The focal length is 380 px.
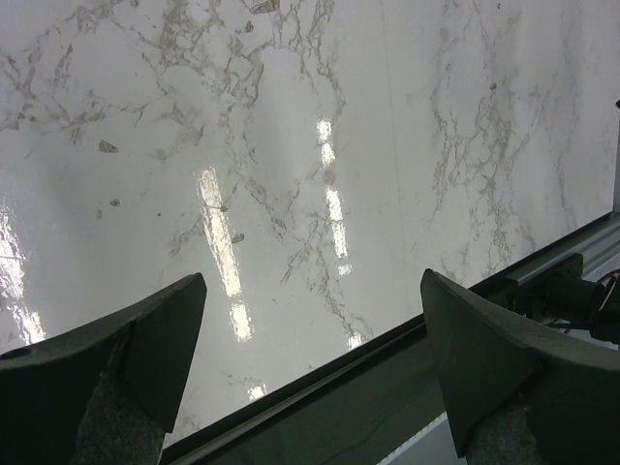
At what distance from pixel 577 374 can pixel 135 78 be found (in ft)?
0.847

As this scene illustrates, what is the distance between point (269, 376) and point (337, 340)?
0.236ft

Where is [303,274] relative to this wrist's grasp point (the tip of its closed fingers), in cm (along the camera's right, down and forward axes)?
(-0.8, 1.6, 17.3)

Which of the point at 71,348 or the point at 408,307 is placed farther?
the point at 408,307

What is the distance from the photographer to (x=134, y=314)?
100 millimetres

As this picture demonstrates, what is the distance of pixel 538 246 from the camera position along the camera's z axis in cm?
53.7

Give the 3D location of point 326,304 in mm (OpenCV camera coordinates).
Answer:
(10, 63, 341)

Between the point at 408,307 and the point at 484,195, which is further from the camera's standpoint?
the point at 484,195

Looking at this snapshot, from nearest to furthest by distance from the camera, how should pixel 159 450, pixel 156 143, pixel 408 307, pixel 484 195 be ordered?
1. pixel 159 450
2. pixel 156 143
3. pixel 408 307
4. pixel 484 195

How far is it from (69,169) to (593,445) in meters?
0.257

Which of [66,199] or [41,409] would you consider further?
[66,199]

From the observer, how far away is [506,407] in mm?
84

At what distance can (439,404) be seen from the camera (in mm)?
452

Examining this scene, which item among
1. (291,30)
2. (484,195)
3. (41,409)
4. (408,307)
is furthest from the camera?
(484,195)

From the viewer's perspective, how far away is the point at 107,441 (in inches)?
3.16

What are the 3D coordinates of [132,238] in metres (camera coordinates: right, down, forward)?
(-0.118, 0.003, 0.244)

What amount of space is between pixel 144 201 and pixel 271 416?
0.210 meters

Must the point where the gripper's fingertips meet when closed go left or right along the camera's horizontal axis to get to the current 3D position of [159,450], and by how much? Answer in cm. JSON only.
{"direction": "left", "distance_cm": 4.3}

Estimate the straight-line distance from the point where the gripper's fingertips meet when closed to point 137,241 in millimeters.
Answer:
150

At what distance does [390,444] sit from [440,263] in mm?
205

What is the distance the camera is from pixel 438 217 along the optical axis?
0.407 m

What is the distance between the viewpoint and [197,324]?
0.139 m

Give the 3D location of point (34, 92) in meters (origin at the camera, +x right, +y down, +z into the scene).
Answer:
(-0.154, -0.078, 0.206)

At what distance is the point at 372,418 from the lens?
392mm

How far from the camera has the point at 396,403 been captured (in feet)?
1.342

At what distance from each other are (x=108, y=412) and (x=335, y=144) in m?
0.272

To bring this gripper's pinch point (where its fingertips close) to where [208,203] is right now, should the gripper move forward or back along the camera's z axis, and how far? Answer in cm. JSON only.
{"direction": "forward", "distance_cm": 11.9}
